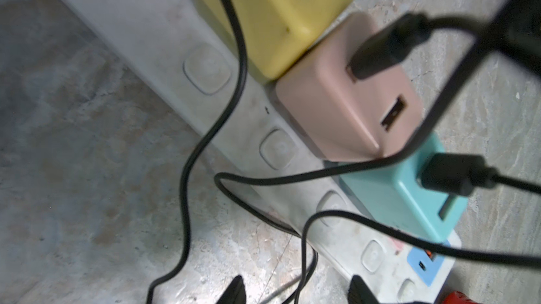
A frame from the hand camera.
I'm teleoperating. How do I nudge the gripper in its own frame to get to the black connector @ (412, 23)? right by 2.4 cm; up by 9.1 cm; back by 0.9 cm
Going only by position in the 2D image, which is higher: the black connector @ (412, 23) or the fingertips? the black connector @ (412, 23)
